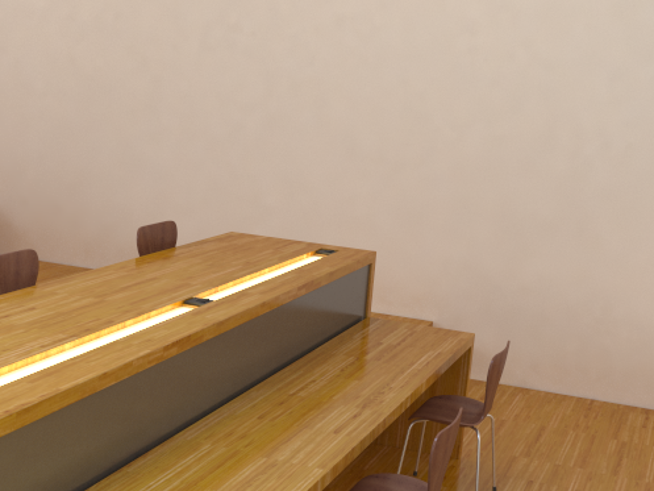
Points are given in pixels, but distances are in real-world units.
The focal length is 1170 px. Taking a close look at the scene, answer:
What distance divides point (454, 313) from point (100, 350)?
3.89m

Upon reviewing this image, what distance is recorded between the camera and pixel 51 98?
302 inches

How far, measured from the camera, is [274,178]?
7243 mm

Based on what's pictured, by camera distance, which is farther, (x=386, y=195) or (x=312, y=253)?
(x=386, y=195)

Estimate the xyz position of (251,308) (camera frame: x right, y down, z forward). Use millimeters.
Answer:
(-266, 224, 4126)

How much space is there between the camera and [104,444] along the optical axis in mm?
3215

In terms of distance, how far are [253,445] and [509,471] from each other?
2134 mm

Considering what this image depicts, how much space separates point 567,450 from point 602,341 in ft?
3.68

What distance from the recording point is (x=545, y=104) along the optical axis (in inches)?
262

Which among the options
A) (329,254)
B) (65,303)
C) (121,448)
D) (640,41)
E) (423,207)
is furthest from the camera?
(423,207)

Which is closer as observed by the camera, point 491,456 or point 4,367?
point 4,367

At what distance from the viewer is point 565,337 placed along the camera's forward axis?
6782 mm

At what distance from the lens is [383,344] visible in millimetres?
5074

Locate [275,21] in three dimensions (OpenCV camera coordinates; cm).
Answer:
(-31, -135, 712)

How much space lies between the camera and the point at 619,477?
5.45m

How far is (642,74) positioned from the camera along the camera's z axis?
6475 millimetres

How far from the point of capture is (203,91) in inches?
288

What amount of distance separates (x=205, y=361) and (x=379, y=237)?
132 inches

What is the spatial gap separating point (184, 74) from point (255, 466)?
4.35 meters

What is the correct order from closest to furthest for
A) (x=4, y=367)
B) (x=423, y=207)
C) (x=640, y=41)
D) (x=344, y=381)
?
(x=4, y=367)
(x=344, y=381)
(x=640, y=41)
(x=423, y=207)

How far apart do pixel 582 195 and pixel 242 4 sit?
7.70 feet

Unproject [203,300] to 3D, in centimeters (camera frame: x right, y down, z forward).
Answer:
(-44, 20, 416)

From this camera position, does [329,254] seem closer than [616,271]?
Yes
